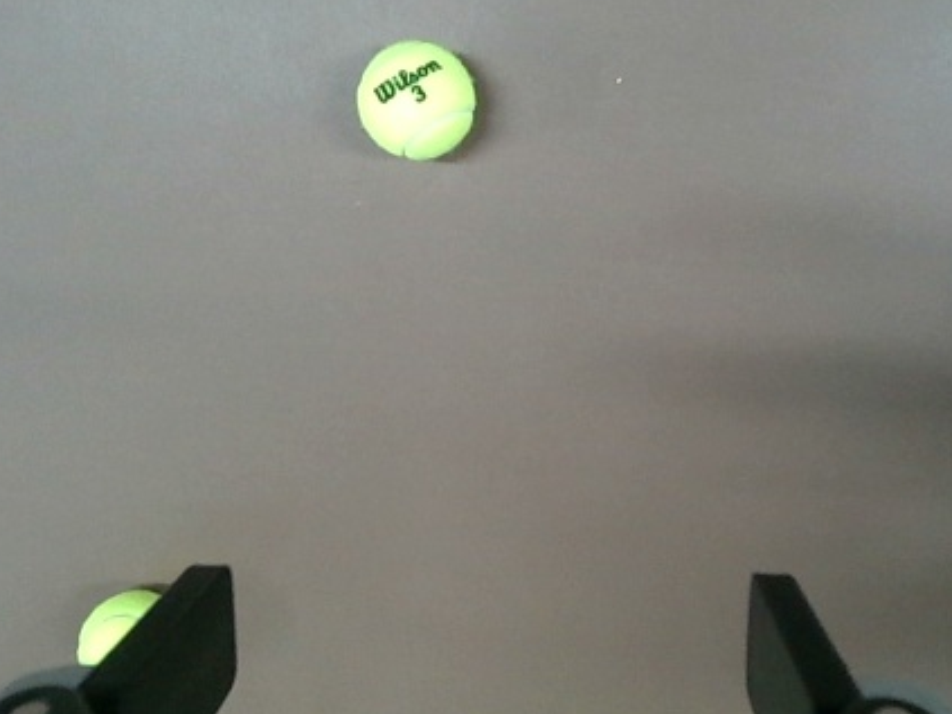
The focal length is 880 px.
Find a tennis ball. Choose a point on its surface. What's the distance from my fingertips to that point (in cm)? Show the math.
Where the fingertips would meet: pixel (492, 623), depth ≈ 16.4 cm
Tennis ball: pixel (417, 91), depth ≈ 49.0 cm
Forward = object depth − fingertip depth = 49.0 − 16.4 = 32.6 cm
Right of the fingertips ≈ -6.3 cm
Down from the fingertips ≈ -17.6 cm
Straight-line distance = √(forward² + right² + down²) = √(32.6² + (-6.3)² + (-17.6)²) = 37.6 cm
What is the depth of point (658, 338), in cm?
57.9
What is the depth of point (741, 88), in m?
0.544
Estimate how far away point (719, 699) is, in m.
0.632
